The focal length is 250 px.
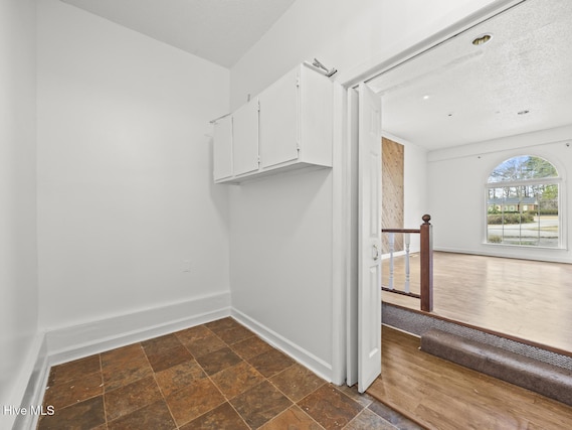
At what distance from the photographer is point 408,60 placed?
156 cm

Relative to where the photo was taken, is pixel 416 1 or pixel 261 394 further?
pixel 261 394

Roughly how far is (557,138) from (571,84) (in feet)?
9.13

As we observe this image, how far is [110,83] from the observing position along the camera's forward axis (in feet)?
7.96

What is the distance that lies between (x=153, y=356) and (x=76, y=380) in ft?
1.71

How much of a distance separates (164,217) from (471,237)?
779 cm

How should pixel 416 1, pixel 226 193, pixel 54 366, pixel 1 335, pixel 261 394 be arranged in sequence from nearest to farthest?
pixel 1 335, pixel 416 1, pixel 261 394, pixel 54 366, pixel 226 193

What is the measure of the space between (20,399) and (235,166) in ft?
6.62

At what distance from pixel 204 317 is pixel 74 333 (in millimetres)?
1162

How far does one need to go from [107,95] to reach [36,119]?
0.60m

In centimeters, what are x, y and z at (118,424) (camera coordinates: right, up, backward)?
(-99, -124, -149)

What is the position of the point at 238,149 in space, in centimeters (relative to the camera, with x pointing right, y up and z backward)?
(-44, 61, -238)

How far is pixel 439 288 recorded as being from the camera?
3705 mm

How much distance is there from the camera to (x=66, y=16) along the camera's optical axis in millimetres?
2219

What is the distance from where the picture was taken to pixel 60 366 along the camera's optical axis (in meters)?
2.09

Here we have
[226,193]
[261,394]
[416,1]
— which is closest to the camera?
[416,1]

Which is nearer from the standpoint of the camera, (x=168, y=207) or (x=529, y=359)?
(x=529, y=359)

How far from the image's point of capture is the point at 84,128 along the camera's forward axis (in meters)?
2.31

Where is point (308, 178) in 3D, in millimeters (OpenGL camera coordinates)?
(182, 298, -2089)

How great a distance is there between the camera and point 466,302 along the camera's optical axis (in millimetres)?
3023

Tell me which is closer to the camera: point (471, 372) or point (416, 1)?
point (416, 1)

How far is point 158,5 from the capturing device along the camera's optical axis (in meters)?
2.23

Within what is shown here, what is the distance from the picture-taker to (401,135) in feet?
20.9
